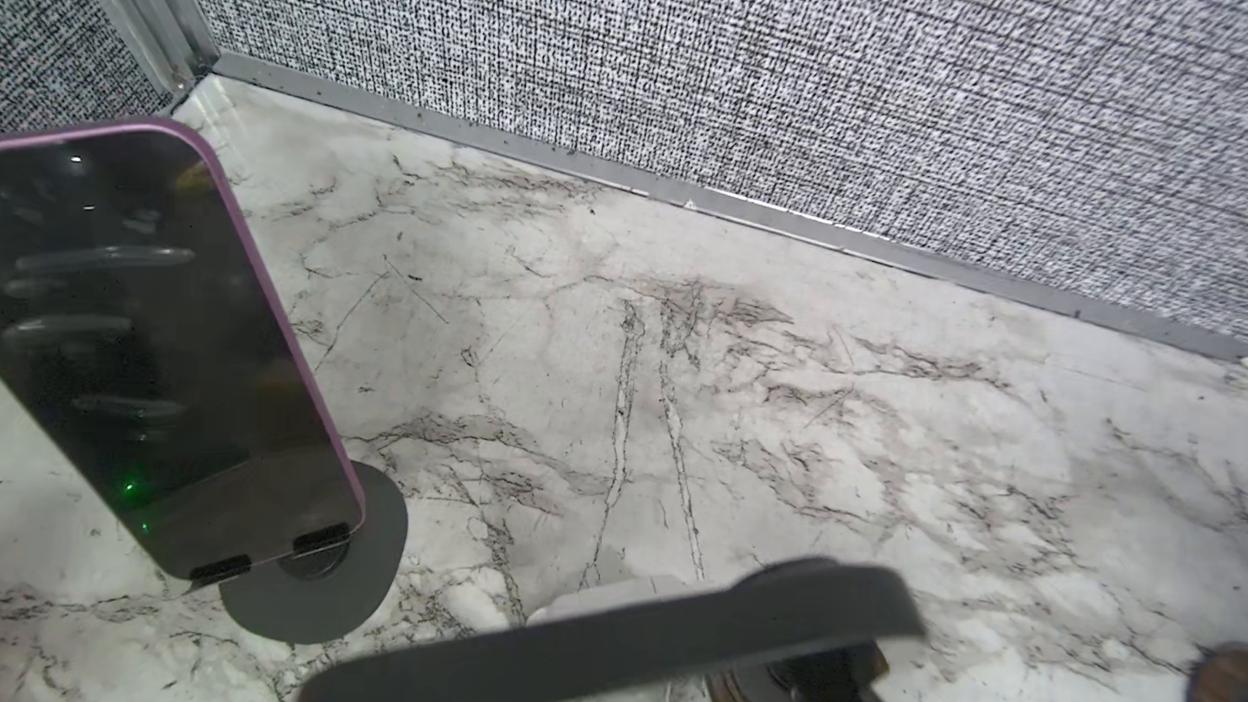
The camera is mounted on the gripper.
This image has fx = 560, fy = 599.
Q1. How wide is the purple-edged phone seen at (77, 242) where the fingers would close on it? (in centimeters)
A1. 8.0 centimeters

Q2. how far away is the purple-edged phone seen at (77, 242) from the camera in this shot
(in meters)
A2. 0.142 meters

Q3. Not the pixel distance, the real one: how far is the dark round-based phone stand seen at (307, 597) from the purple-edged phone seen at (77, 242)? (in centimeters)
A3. 17.6 centimeters

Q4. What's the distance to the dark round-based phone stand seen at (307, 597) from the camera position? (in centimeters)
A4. 26.3 centimeters

